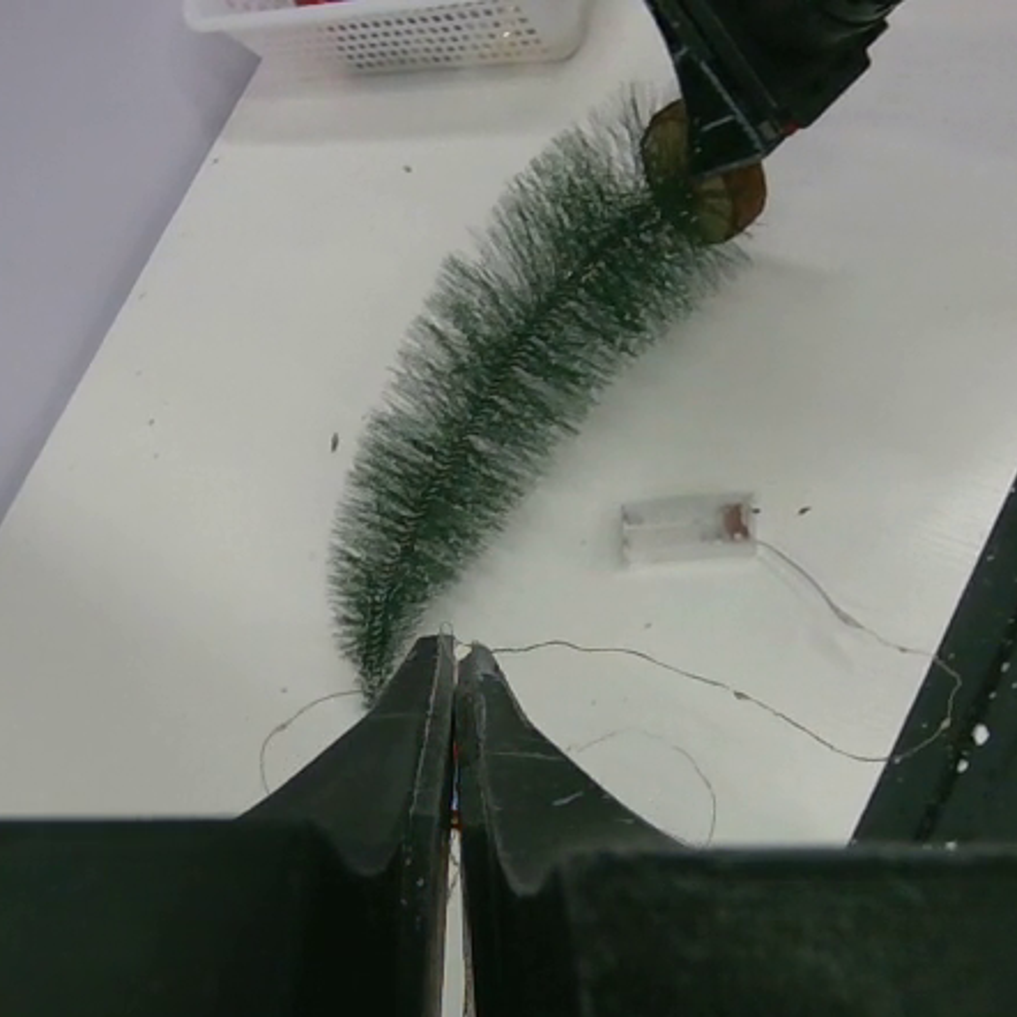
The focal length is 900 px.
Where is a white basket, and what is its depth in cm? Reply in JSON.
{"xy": [339, 44], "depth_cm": 71.2}
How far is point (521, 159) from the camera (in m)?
0.667
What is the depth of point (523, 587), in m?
0.567
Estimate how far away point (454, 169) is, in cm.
69.2
